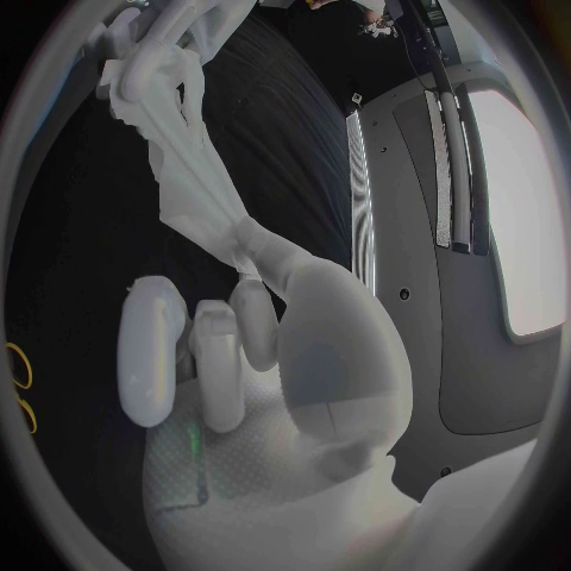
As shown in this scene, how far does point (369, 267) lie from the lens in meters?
1.35

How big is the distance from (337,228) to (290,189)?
573 millimetres

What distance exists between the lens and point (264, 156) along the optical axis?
78.7cm

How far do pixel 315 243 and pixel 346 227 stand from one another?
569 mm

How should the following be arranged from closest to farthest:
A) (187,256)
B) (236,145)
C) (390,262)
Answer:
(187,256)
(236,145)
(390,262)

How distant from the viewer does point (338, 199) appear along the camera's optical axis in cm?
136.6

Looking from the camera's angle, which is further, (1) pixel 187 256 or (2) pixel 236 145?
(2) pixel 236 145

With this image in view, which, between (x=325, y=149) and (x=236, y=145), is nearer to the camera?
(x=236, y=145)

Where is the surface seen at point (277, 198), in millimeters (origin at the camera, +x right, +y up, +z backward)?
(-19, 390, -845)

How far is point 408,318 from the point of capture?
1.02 m

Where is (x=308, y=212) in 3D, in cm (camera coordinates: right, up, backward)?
(18.7, 39.8, -103.9)

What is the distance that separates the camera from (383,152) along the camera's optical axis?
1.41 meters

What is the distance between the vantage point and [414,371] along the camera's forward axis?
897 millimetres

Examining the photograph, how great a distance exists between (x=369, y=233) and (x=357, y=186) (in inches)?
21.02

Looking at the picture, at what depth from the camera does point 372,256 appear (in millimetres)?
1353

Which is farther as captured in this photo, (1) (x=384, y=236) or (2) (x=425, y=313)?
(1) (x=384, y=236)

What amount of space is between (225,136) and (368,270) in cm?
137.7

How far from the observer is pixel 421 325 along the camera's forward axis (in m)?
0.94

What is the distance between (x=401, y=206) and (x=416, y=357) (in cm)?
108.7

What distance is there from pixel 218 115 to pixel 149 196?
1.615 feet

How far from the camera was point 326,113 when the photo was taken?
143.9cm

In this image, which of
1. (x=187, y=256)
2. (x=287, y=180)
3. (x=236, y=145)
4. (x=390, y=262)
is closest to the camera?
(x=187, y=256)

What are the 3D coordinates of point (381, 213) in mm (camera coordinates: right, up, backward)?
(996, 572, -1356)
